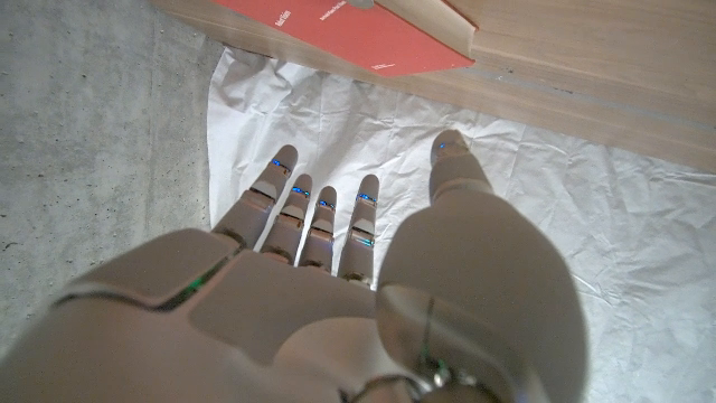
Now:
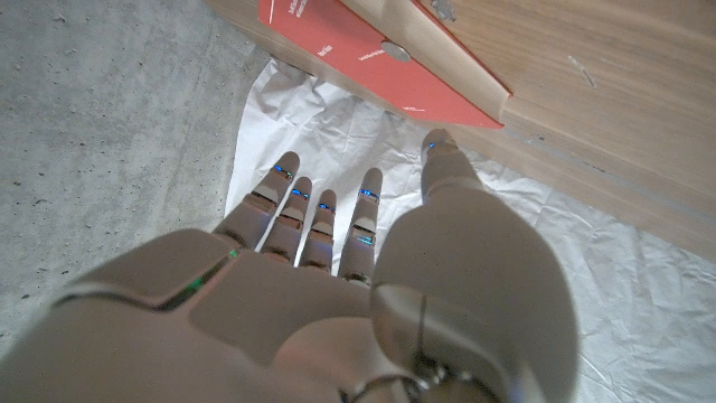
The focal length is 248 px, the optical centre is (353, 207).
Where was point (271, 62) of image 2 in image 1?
[225, 51]
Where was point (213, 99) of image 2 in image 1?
[172, 102]
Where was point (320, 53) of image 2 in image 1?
[278, 22]
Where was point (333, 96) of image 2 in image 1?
[298, 76]
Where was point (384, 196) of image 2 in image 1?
[367, 167]
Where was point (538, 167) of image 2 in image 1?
[510, 104]
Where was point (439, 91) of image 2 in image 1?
[407, 36]
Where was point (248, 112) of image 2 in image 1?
[213, 109]
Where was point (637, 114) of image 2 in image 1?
[597, 20]
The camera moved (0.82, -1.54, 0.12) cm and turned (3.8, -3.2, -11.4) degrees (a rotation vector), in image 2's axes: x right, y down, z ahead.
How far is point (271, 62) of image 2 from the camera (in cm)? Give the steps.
In image 1: (225, 51)
Lens distortion: small, but non-square pixels can throw off triangulation
Depth by eye ≈ 68.5 cm
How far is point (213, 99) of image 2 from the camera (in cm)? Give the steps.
In image 1: (172, 102)
Lens distortion: small, but non-square pixels can throw off triangulation
Depth by eye ≈ 63.4 cm
